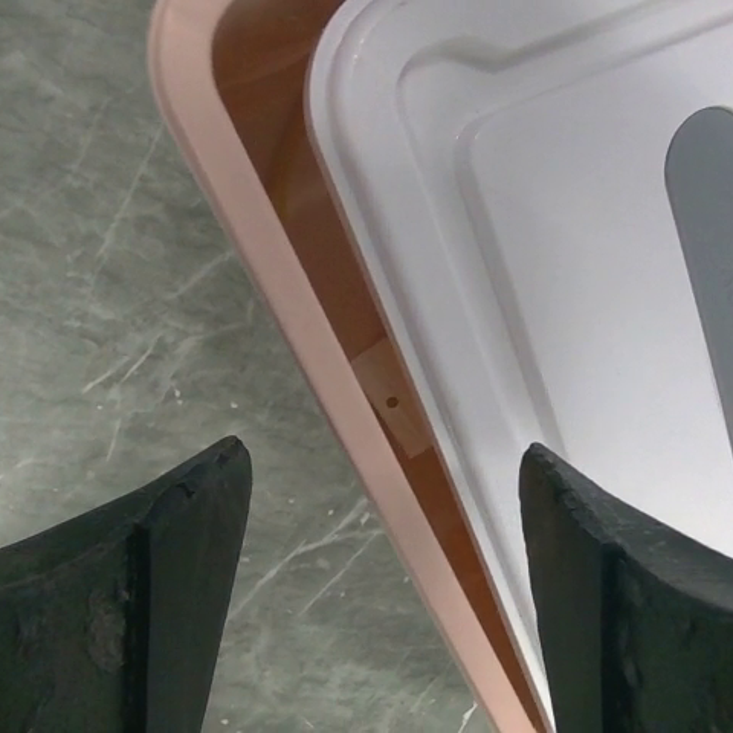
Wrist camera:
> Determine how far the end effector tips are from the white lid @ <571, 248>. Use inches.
3.4
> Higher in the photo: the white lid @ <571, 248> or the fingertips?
the white lid @ <571, 248>
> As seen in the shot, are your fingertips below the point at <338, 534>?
no
